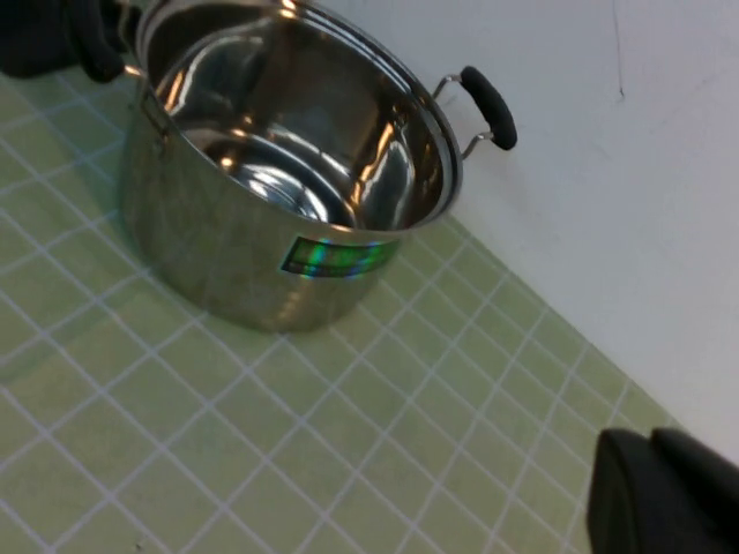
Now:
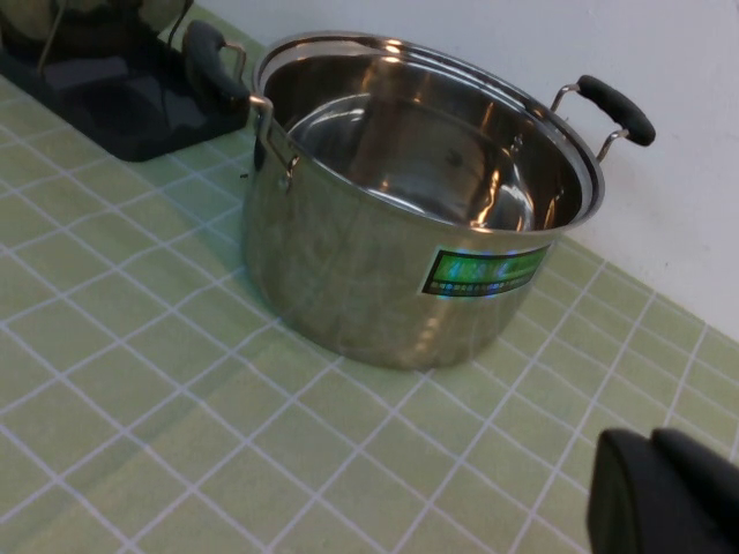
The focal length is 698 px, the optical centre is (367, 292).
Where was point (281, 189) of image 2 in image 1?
[155, 152]
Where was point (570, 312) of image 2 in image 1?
[430, 284]
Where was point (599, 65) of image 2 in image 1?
[493, 55]
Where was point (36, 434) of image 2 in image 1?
out of view
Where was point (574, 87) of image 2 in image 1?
[457, 77]
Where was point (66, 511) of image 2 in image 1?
out of view
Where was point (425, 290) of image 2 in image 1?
[284, 268]
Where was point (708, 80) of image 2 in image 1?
[584, 90]
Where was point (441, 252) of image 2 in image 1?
[300, 239]
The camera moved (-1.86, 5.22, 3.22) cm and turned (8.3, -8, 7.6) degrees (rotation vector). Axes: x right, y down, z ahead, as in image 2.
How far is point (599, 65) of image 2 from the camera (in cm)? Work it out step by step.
Same point in image 1: (493, 55)
Lens distortion: small
With the camera's turn undone = (493, 55) rotated by (-8.3, 8, -7.6) degrees = (563, 137)
Parallax in y = 137 − 65 = 72 px
Pixels from centre = 137 − 292 = -155 px
Depth = (focal length × move down − pixels from centre × move ahead) / parallax = (698 × 5.22 − (-155) × 3.22) / 72 = (3643.56 − (-499.1)) / 72 = 4142.66 / 72 = 57.5 cm
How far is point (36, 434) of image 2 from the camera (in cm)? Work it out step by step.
Same point in image 1: out of view, so can't triangulate
Depth by eye ≈ 34.4 cm
